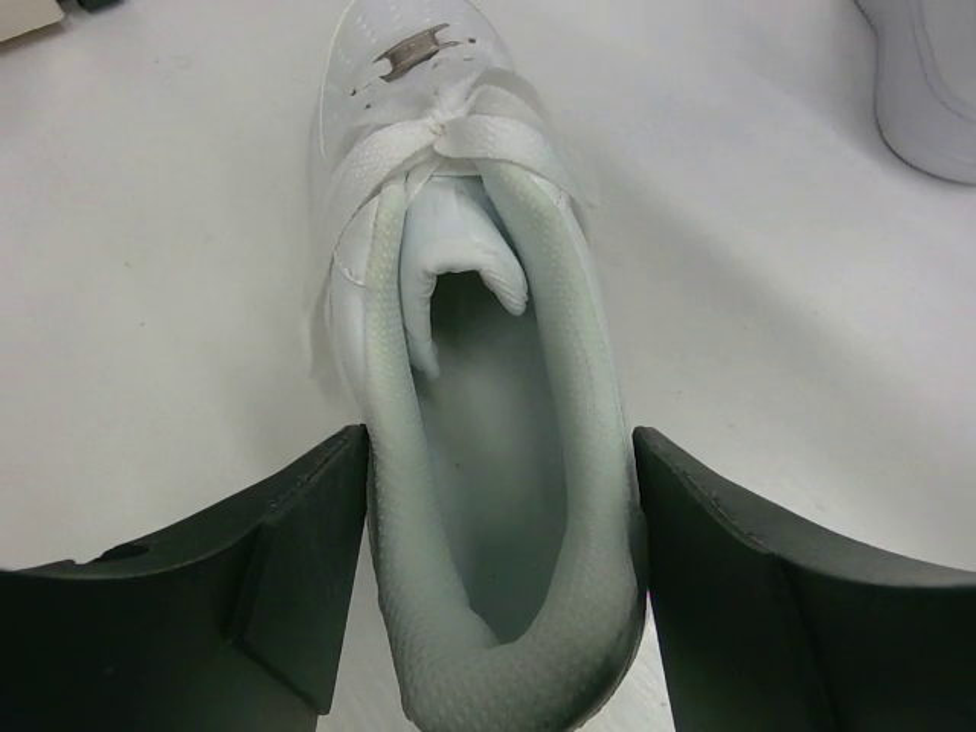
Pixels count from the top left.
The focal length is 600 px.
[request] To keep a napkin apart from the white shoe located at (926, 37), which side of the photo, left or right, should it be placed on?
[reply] left
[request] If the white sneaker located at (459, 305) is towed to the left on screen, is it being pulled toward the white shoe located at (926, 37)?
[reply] no
